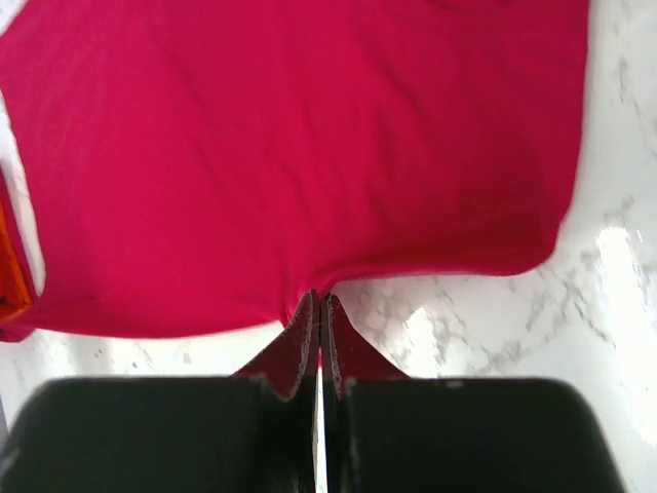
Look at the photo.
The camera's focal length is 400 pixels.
Input: Relative to the camera, is point (163, 74) farther off than point (545, 22)? True or false?
Output: true
Input: what depth is point (268, 327) at
Give it in centimeters. Round it. Leave out the unit.
Output: 35
Input: Compare point (454, 235) with point (585, 175): which one is closer to the camera?
Output: point (585, 175)
Input: Where along the depth axis is point (266, 50), counting from the camera (centimeters)? Round it. Leave out the unit.
Output: 31
Input: Camera distance of point (351, 178) (centimeters)? Round it. Leave out the unit.
Output: 29
Input: Could you work out the distance between point (268, 327) and point (266, 50) (centimeters)? Round it. Leave out the unit.
Output: 22
